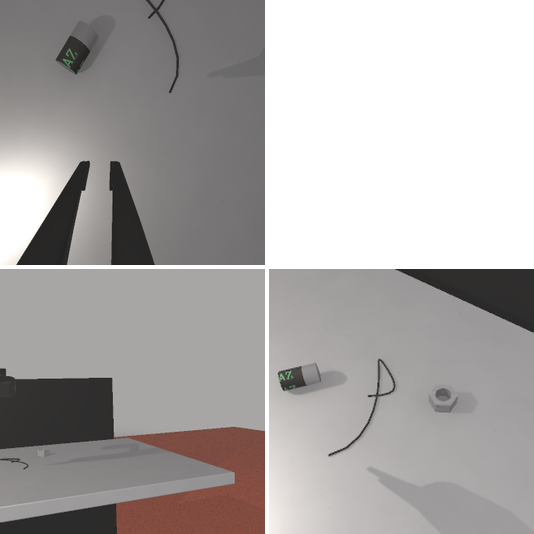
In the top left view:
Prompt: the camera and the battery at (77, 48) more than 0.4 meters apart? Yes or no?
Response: No

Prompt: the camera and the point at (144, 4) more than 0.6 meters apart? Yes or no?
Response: No

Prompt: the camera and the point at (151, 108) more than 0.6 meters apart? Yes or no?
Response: No

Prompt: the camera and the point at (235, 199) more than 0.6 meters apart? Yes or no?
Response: No

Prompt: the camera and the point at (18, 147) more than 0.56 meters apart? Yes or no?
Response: No

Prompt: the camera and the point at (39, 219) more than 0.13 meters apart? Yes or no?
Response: Yes

